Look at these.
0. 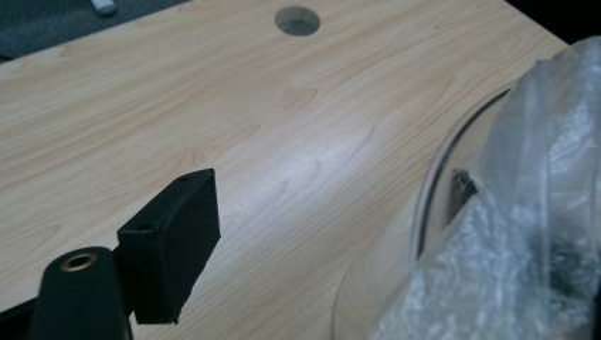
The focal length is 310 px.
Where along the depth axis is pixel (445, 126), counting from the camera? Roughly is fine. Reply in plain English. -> Looks like 11 in.
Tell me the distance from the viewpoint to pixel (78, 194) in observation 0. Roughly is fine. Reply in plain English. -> 9 in or so.
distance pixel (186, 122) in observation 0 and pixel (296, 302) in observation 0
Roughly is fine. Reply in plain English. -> Approximately 7 in.
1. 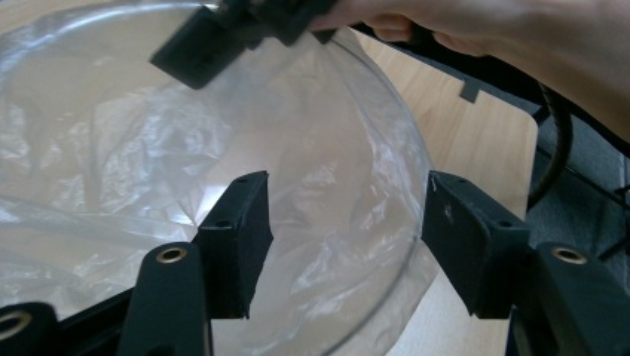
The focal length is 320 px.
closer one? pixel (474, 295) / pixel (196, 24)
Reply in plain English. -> Pixel (474, 295) is in front.
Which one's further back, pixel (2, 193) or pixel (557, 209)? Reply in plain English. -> Probably pixel (557, 209).
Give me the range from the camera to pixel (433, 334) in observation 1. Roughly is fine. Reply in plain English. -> That's 10 in.
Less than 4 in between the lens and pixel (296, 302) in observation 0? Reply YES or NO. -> NO
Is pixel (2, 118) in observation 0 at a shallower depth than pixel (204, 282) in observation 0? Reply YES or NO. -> NO
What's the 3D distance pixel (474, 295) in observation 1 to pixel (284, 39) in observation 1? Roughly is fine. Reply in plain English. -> It comes to 4 in.
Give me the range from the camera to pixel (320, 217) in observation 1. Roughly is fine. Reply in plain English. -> Pixel (320, 217) in observation 1 sits about 11 in away.
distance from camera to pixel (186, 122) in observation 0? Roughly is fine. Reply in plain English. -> It's roughly 10 in from the lens.
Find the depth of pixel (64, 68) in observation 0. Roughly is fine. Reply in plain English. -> Roughly 11 in.
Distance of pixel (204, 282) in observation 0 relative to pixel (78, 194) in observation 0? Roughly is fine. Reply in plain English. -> Around 5 in, point to point.
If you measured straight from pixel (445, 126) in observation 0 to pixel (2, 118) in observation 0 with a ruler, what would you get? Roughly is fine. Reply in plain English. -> Estimated: 15 in.
